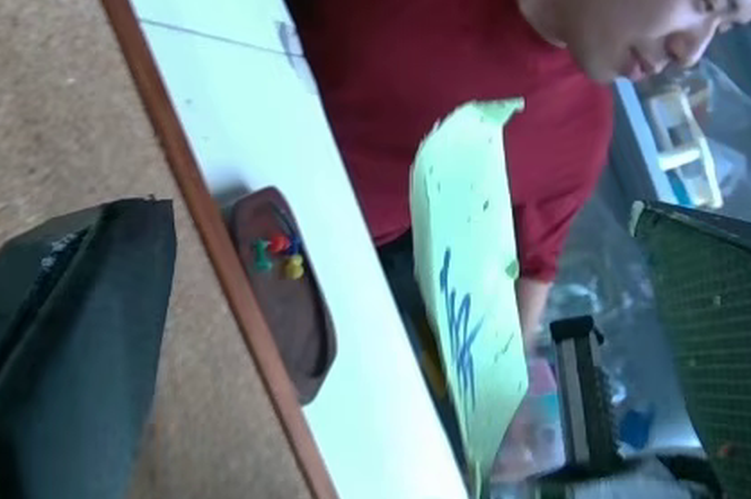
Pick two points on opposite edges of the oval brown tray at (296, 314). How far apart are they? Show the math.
True size ≈ 9.1 cm
Edge pixels: (249, 192), (323, 382)
Apparent size = √((323 − 249)² + (382 − 192)²) = 204 px
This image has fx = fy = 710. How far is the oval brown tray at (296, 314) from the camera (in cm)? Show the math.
Distance = focal length × true size / apparent size = 710 × 9.1 / 204 = 31.7 cm
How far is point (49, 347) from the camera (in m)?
0.063
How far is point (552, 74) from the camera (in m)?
0.811
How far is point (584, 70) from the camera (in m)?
0.761
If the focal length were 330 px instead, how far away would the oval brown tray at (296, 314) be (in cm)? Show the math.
Distance = focal length × true size / apparent size = 330 × 9.1 / 204 = 14.7 cm
